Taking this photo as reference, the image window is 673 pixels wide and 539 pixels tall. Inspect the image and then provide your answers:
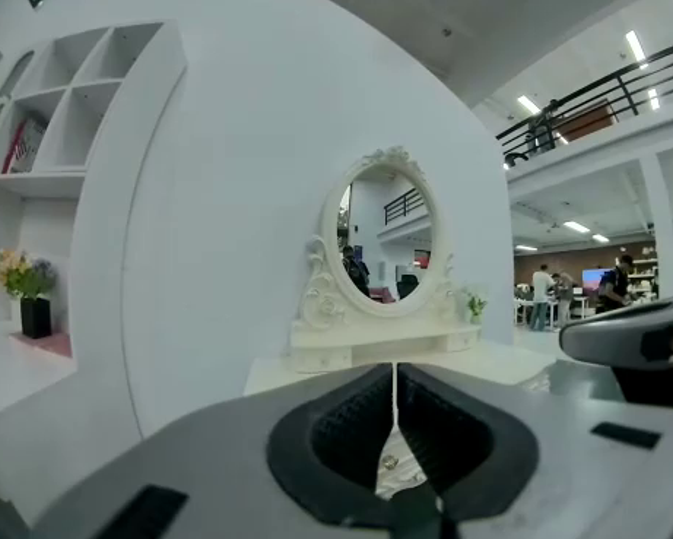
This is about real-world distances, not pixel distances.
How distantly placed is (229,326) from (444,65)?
19.643ft

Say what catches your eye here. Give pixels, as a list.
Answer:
- oval mirror (390, 228)

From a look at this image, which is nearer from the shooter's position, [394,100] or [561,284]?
[394,100]

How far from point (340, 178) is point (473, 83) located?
4972 millimetres

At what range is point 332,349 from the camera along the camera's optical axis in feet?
2.110

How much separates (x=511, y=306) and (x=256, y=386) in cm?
132.0

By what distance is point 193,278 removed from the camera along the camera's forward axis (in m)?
0.713

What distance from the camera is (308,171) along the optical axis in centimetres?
80.5

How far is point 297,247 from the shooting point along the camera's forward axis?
794 mm

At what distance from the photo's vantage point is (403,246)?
91.2 centimetres

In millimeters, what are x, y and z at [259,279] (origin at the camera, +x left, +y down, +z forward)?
(266, 36, 763)

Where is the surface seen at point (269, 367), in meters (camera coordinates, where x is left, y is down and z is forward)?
(0.217, 0.304, 0.675)

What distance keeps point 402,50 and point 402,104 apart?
0.527 meters

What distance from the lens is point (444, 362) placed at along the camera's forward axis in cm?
67.0

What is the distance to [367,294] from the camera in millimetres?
838

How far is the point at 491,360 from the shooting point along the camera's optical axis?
63.5 centimetres

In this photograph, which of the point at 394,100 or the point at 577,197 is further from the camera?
the point at 577,197
